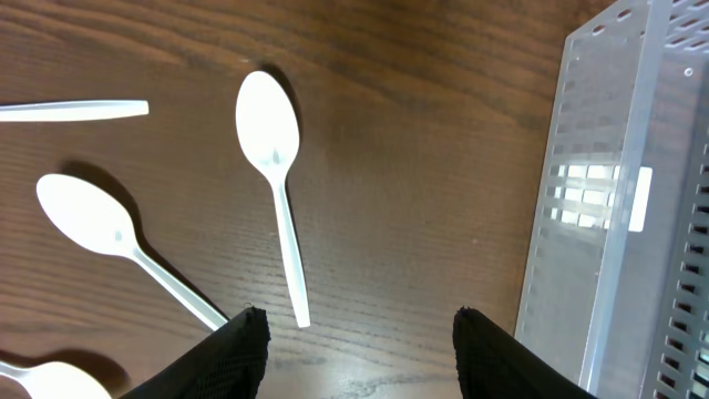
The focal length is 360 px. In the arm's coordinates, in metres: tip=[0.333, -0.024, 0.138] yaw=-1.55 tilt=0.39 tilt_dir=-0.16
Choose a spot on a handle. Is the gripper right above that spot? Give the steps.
Handle: at (286, 232)
Spot straight below the gripper: (340, 233)
Gap right in the picture ≈ -0.036 m
Gap up in the picture ≈ 0.001 m
Picture right, in the arm's axes = (cos(yaw), sin(yaw)) = (cos(-1.55), sin(-1.55)) = (0.021, -1.000)
Picture up, in the arm's axes = (-sin(yaw), cos(yaw)) = (1.000, 0.021)
Move = gap right * picture right + gap up * picture up = -0.036 * (0.021, -1.000) + 0.001 * (1.000, 0.021) = (0.000, 0.036) m
New position = tip + move = (0.333, -0.024) + (0.000, 0.036) = (0.333, 0.012) m
Length of the move = sqrt(0.000^2 + 0.036^2) = 0.036 m
Lined up (within 0.02 m)? 0.036 >= 0.02, so no
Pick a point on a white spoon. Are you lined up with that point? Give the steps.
White spoon: at (52, 380)
Spot straight below the gripper: (340, 233)
Gap right in the picture ≈ -0.192 m
Gap up in the picture ≈ -0.100 m
Picture right, in the arm's axes = (cos(yaw), sin(yaw)) = (cos(-1.55), sin(-1.55)) = (0.021, -1.000)
Picture up, in the arm's axes = (-sin(yaw), cos(yaw)) = (1.000, 0.021)
Move = gap right * picture right + gap up * picture up = -0.192 * (0.021, -1.000) + (-0.100) * (1.000, 0.021) = (-0.104, 0.190) m
New position = tip + move = (0.333, -0.024) + (-0.104, 0.190) = (0.229, 0.166) m
Length of the move = sqrt((-0.104)^2 + 0.190^2) = 0.217 m
Lined up (within 0.02 m)? 0.217 >= 0.02, so no
